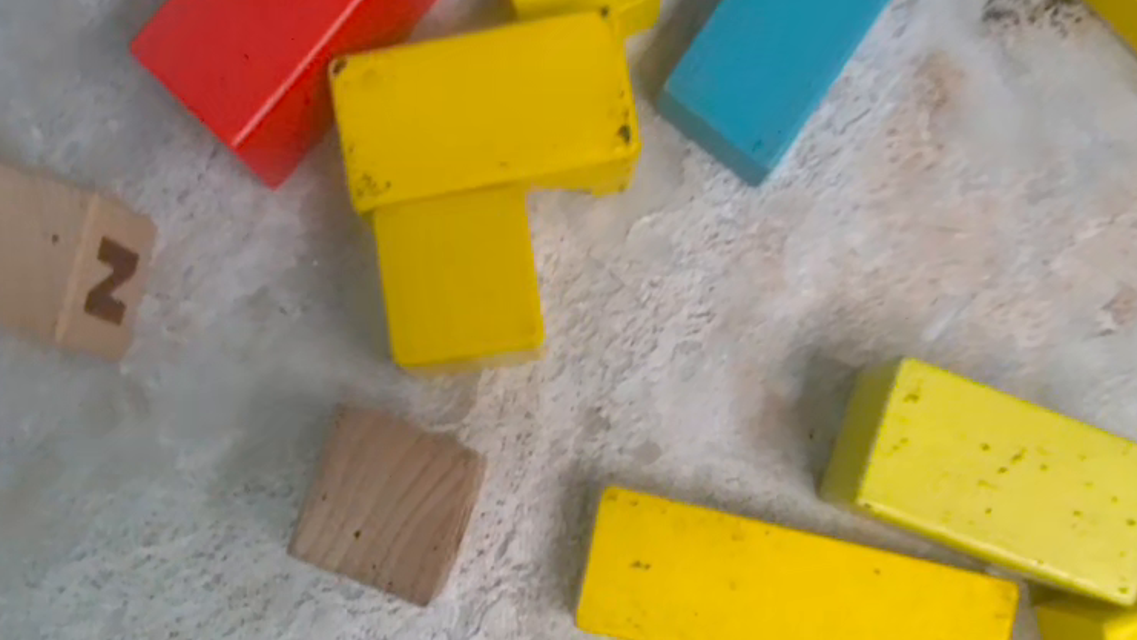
<question>check: width of the plain wooden cube at (393, 498) < 1 centimeter? (yes/no)</question>
<answer>No.</answer>
<question>Estimate the camera's range to the yellow bar at (709, 587). Tell me briefly.</question>
<answer>Its depth is about 21.3 centimeters.</answer>
<question>What's the depth of the plain wooden cube at (393, 498) in this frame? Tell me briefly.</question>
<answer>19.8 centimeters from the camera.</answer>
